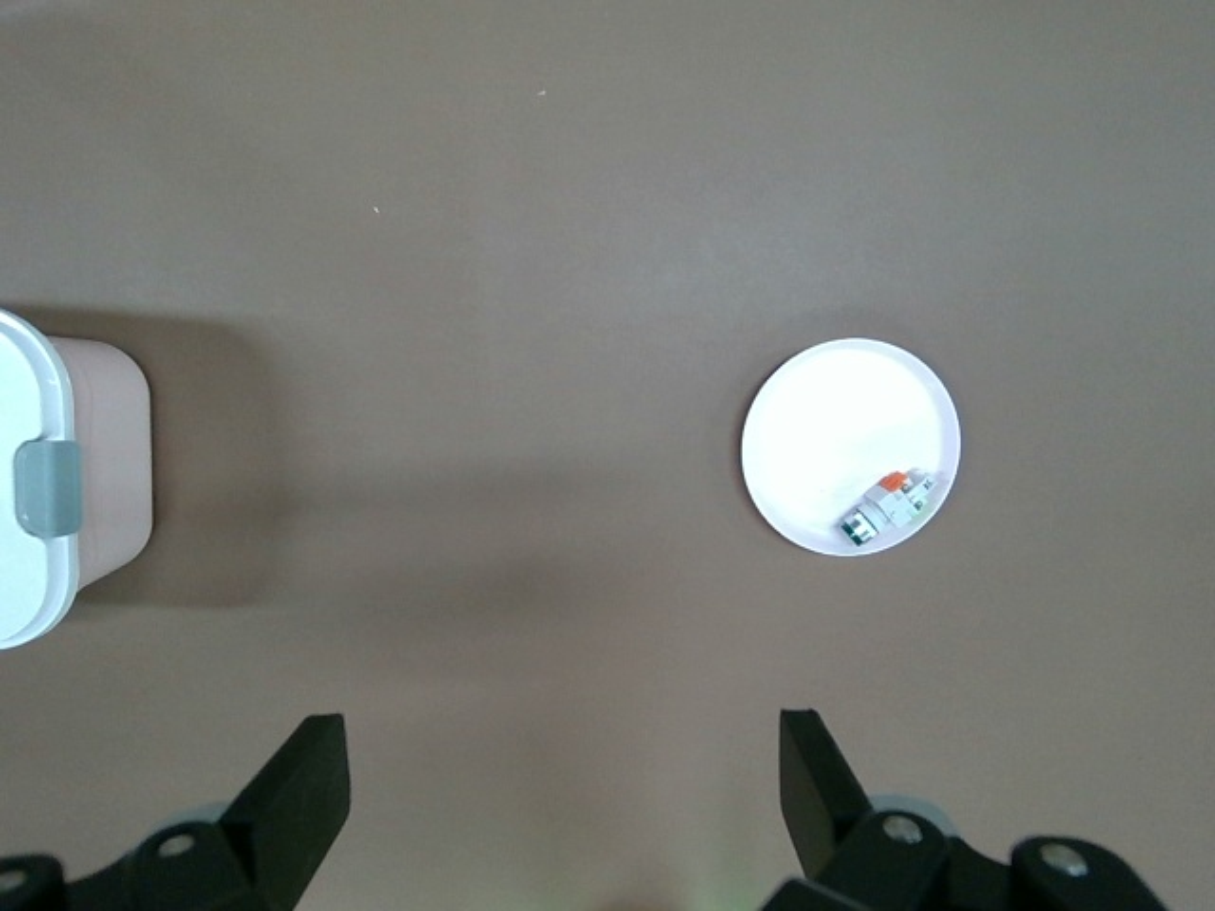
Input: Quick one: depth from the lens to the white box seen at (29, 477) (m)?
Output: 0.482 m
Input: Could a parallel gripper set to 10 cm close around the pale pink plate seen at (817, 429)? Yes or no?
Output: no
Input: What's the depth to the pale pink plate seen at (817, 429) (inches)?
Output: 24.7 in
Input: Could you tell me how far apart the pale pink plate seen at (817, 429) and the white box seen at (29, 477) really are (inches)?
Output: 22.9 in
